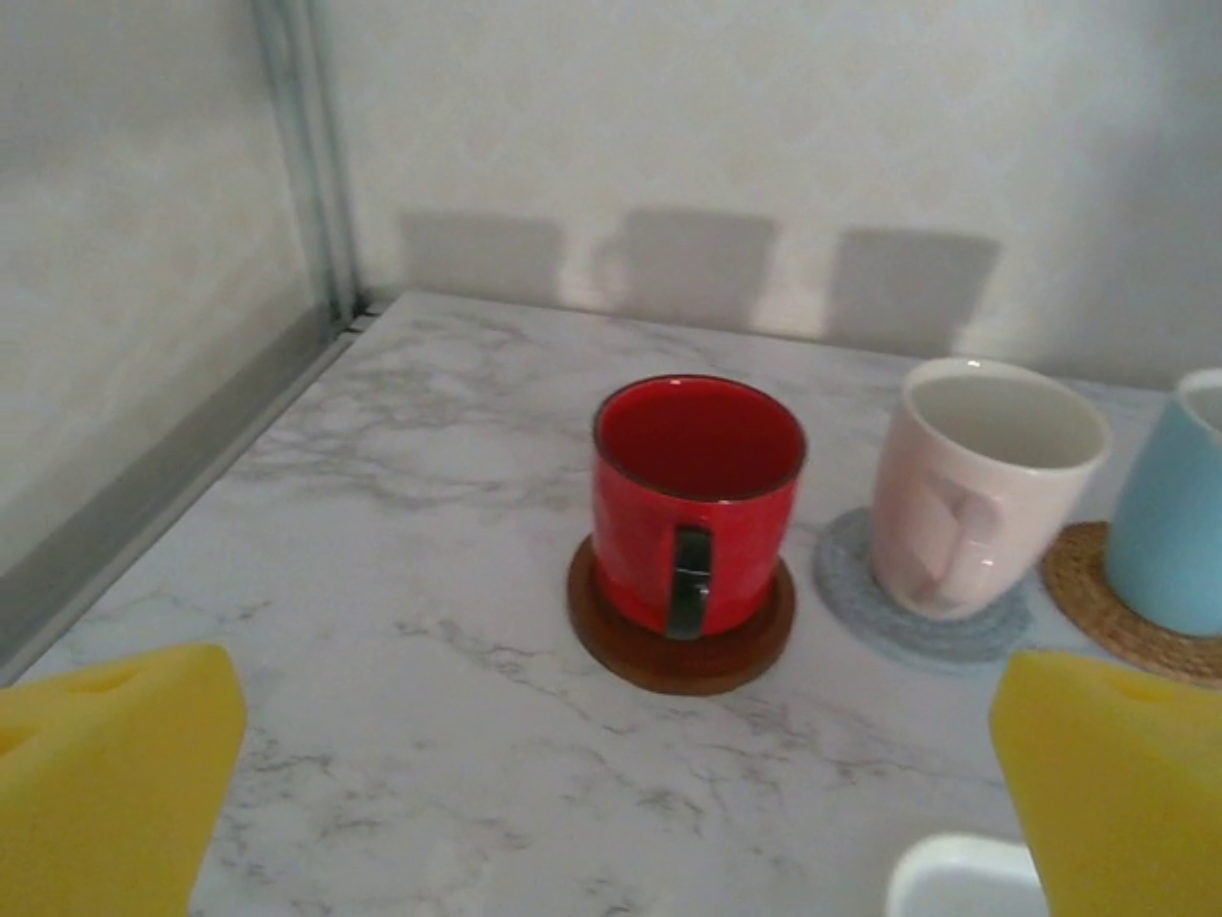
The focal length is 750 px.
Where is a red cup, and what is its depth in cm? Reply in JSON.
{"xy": [701, 453], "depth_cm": 35.7}
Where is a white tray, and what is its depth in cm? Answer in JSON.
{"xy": [951, 874], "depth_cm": 26.0}
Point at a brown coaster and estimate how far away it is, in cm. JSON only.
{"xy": [1075, 581], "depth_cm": 37.4}
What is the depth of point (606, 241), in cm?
56.7
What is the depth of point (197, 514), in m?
0.39
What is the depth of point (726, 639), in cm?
33.1
